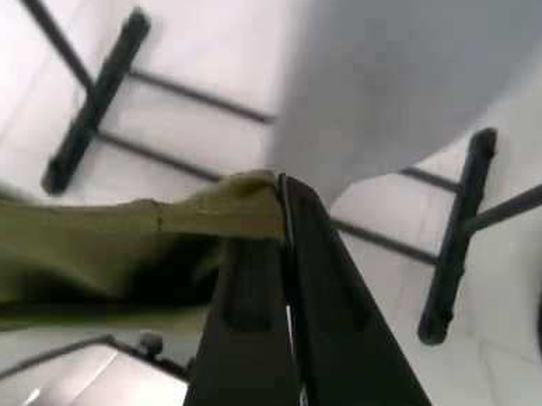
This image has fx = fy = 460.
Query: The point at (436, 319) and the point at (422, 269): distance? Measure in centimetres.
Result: 9.4 cm.
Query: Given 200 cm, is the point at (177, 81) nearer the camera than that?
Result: Yes.
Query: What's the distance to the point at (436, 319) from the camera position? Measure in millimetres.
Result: 745 mm.
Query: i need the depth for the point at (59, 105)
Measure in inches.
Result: 33.7 in.
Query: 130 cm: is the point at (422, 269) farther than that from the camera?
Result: No.
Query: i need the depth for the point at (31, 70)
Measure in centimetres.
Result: 87.4 cm.
